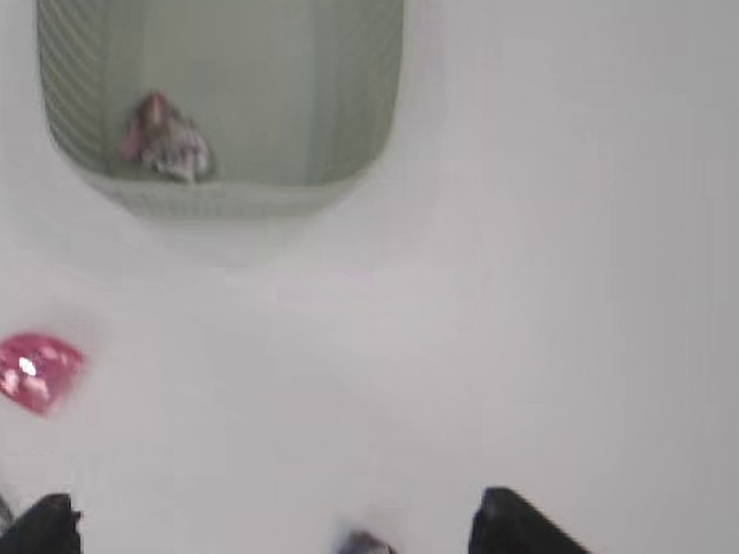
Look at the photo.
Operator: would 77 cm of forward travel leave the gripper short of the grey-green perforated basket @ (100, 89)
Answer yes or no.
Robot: no
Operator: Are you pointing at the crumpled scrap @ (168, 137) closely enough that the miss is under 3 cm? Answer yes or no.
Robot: no
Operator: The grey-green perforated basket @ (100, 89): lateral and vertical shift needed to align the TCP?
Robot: left by 8.3 cm, up by 2.5 cm
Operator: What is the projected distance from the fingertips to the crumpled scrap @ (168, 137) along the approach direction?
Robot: about 31.9 cm
